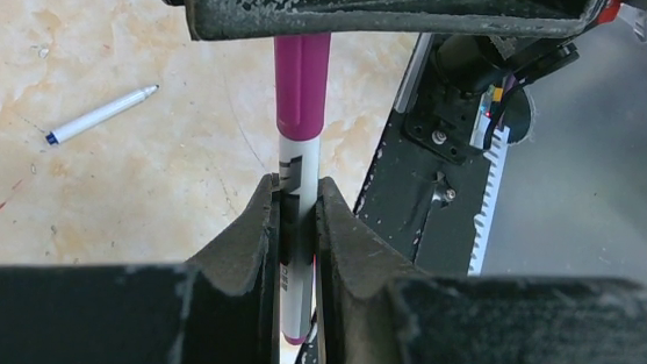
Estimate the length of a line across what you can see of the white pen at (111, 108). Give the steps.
True size ≈ 8.5 cm
Edge pixels: (47, 141), (158, 85)
Apparent size = √((158 − 47)² + (141 − 85)²) = 124 px
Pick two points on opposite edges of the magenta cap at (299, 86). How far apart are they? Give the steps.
True size ≈ 1.1 cm
Edge pixels: (277, 86), (325, 86)
Apparent size = 325 − 277 = 48 px
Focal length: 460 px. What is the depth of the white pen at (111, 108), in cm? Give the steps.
Distance = focal length × true size / apparent size = 460 × 8.5 / 124 = 31.5 cm
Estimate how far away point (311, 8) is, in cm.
7.3
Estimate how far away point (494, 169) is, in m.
0.442
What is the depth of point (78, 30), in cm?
33.8
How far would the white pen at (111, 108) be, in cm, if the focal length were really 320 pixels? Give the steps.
Distance = focal length × true size / apparent size = 320 × 8.5 / 124 = 21.9 cm
